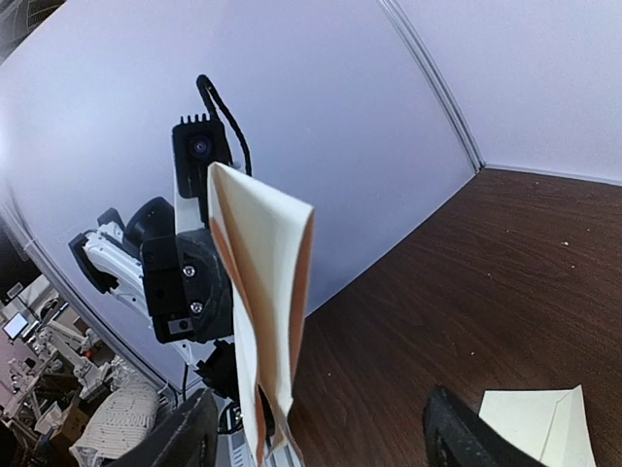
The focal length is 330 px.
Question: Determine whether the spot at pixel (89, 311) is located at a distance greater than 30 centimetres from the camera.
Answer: yes

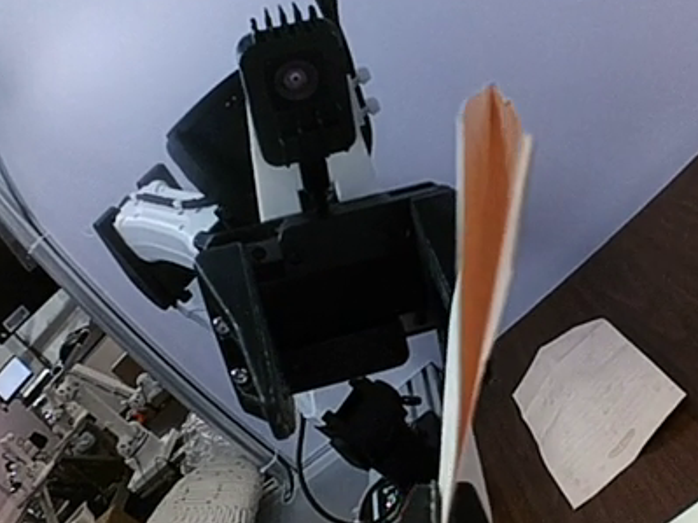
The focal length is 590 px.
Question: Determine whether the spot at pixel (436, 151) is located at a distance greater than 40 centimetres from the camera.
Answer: yes

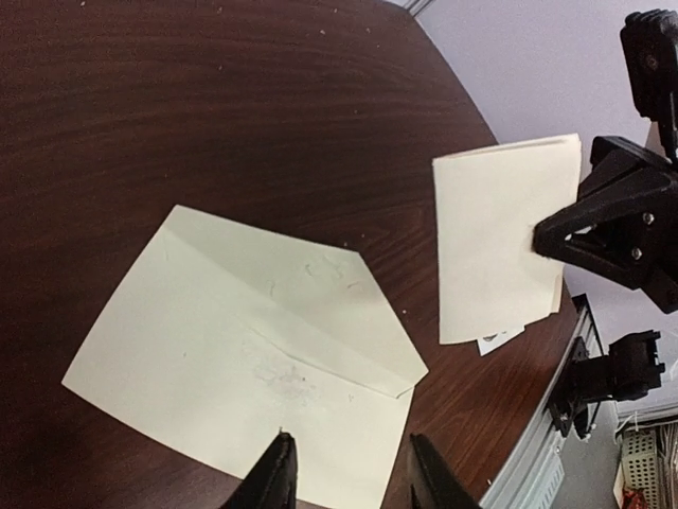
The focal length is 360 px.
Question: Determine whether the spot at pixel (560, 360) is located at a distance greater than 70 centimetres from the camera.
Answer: no

